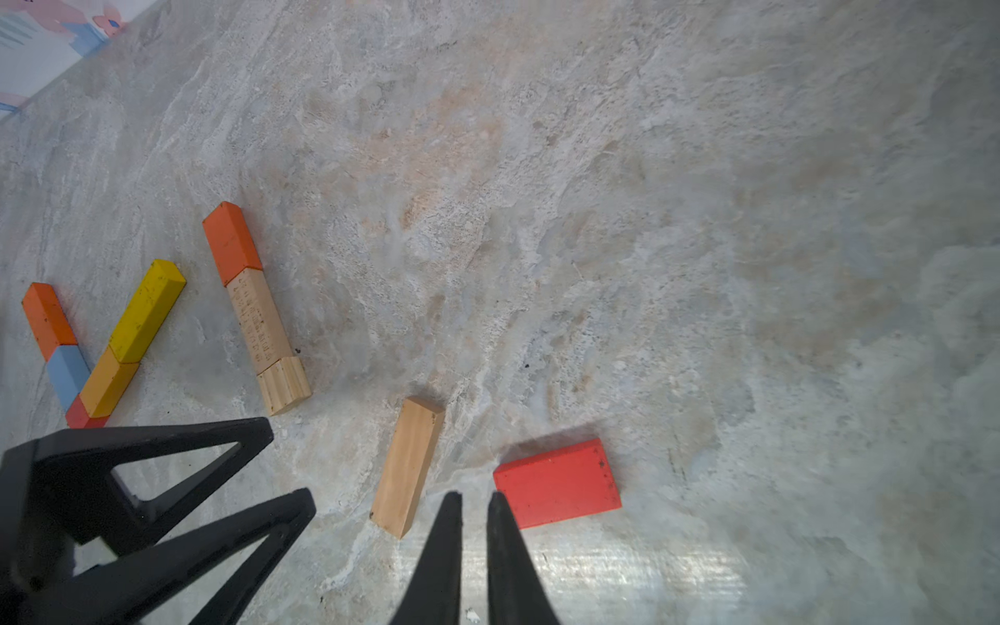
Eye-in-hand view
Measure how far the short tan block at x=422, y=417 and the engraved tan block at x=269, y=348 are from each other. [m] Approximately 0.130 meters.
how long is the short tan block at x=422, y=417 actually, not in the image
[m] Approximately 0.080 meters.
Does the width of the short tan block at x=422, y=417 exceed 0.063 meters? No.
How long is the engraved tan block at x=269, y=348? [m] Approximately 0.073 meters.
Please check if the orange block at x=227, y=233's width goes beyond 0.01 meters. Yes.
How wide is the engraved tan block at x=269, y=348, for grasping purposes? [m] Approximately 0.029 meters.
